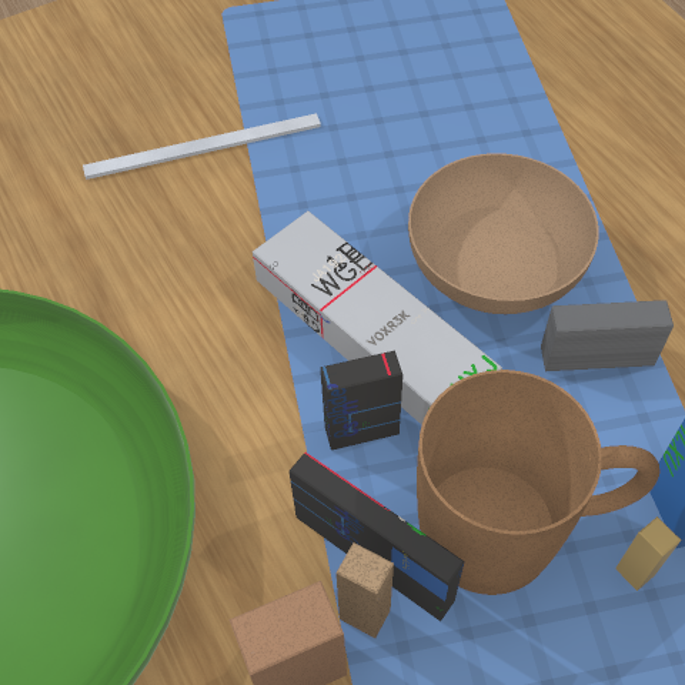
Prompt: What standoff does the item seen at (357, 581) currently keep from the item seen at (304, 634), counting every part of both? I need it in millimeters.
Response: 7

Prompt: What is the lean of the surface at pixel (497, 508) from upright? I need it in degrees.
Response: 90

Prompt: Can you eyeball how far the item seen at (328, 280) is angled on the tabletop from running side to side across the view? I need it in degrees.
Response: 46

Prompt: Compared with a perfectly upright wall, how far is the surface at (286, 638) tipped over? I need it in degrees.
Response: 90

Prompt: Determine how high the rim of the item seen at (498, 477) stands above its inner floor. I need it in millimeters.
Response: 91

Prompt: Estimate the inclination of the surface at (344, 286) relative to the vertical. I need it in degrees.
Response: 90

